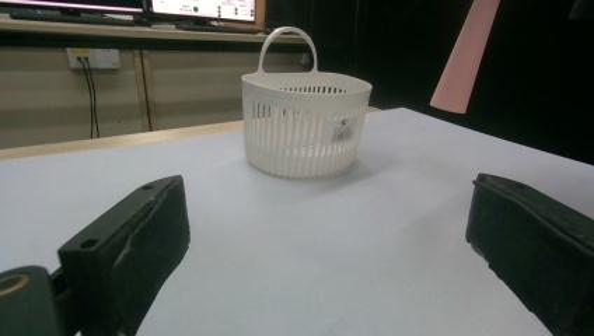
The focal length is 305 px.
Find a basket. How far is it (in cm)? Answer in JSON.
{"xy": [306, 126], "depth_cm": 31.5}
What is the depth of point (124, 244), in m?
0.062
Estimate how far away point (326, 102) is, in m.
0.306
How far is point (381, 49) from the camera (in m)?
1.322
